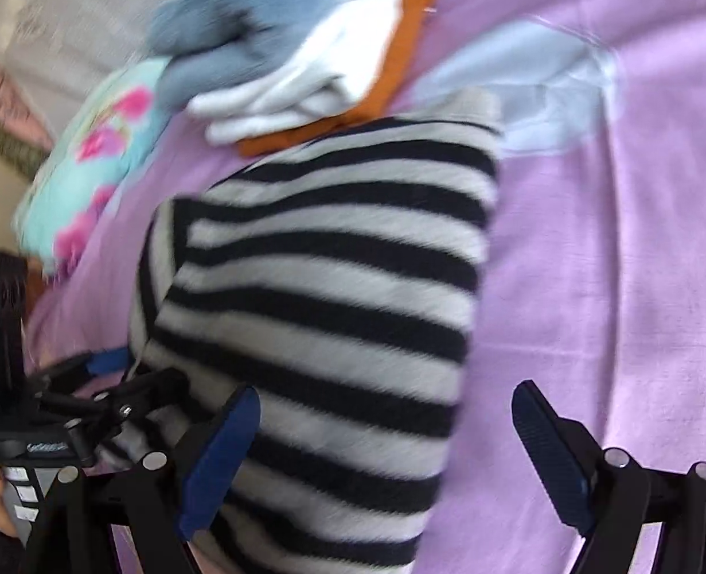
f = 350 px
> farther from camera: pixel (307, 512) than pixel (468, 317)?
Nope.
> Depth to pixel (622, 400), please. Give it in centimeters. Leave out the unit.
10.9
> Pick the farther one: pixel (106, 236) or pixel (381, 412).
pixel (106, 236)
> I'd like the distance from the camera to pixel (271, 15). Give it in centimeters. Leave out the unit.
16.5
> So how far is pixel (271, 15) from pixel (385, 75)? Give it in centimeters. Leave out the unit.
10.3
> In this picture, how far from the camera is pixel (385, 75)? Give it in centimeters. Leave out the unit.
23.5
